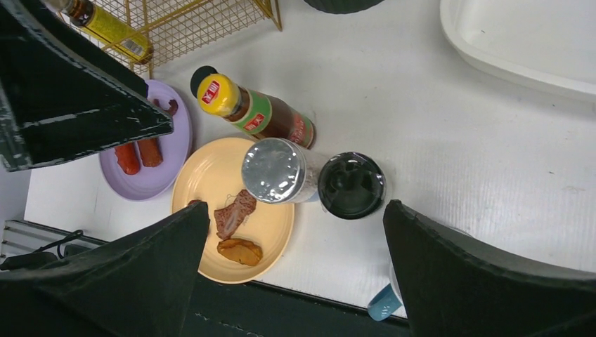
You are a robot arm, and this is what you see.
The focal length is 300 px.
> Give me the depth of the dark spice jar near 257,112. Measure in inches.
10.7 inches
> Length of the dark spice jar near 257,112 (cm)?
16.4 centimeters
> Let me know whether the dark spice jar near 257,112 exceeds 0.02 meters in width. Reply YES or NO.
YES
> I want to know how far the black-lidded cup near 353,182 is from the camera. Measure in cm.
26.8 centimeters
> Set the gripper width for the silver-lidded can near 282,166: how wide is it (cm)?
7.0 centimeters
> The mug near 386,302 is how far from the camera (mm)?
277 millimeters
